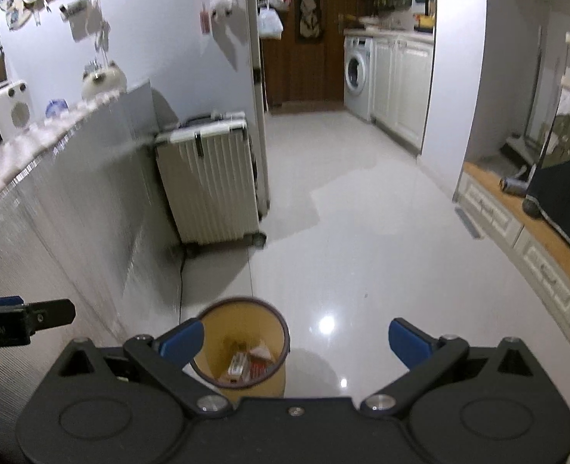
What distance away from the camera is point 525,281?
3.113 ft

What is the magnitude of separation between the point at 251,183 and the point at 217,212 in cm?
18.2

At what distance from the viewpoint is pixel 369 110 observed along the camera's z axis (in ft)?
7.819

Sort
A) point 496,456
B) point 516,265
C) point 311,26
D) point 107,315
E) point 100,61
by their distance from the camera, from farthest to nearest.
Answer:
point 311,26, point 516,265, point 100,61, point 107,315, point 496,456

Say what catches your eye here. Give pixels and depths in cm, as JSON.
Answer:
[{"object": "trash", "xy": [248, 361], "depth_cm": 73.9}]

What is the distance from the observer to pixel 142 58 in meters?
0.876

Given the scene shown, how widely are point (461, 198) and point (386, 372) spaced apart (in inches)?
43.65

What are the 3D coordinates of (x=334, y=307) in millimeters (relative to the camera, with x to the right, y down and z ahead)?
(174, 266, 980)

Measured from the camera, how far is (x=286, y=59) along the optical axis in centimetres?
269.6

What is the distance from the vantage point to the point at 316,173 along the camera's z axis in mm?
1730

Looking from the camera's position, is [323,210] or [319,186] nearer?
[323,210]

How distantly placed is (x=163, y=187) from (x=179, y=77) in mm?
444

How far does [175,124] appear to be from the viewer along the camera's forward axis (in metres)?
1.026

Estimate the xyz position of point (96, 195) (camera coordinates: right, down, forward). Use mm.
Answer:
(-411, -86, 524)

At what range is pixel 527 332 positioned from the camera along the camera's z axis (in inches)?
30.00

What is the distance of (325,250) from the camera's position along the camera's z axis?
1.207 metres

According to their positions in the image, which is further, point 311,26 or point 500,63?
point 311,26

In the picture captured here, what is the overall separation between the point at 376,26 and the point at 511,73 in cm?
170.8
